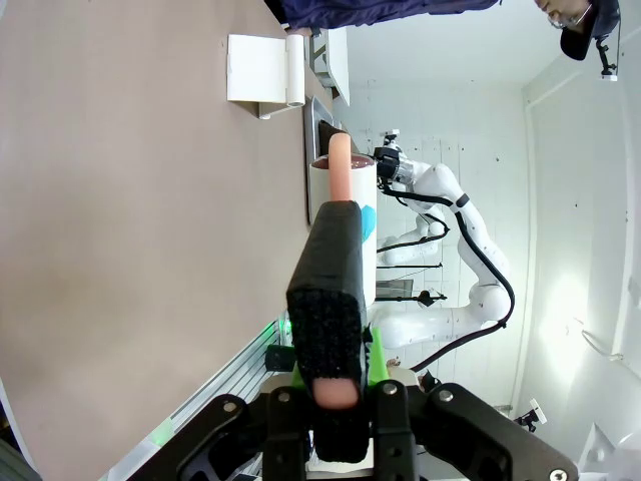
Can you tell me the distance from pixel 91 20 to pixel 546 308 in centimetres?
388.5

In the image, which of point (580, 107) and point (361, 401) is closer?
point (361, 401)

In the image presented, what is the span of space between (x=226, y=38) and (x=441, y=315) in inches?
35.77

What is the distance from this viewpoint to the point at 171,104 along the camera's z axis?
32.6cm

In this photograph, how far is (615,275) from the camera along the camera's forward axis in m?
1.938

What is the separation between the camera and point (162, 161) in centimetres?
32.0

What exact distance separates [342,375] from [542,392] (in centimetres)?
393.1

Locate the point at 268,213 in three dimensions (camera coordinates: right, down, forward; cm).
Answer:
(-10.4, -8.1, 63.1)

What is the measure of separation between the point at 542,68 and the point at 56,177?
375.5 centimetres

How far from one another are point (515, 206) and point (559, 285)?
104.8cm

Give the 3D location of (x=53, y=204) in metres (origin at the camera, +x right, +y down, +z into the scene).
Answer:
(-0.186, -0.037, 0.194)

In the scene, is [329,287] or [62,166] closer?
[329,287]

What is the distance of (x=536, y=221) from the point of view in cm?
339.3

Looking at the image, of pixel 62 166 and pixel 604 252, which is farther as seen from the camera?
pixel 604 252

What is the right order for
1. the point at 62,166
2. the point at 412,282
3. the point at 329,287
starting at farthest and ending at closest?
the point at 412,282
the point at 62,166
the point at 329,287

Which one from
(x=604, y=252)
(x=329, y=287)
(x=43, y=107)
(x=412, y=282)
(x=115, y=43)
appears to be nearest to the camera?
(x=329, y=287)

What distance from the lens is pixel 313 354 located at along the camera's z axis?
9.6 centimetres

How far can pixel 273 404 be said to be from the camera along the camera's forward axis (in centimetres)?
10.2

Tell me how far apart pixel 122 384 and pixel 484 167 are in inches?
155.54

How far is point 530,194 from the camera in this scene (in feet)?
11.391

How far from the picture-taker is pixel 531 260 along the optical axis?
11.659ft

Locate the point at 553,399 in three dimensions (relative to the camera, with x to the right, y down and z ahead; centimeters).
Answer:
(215.6, 133.4, 281.8)

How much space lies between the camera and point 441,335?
102.4 cm
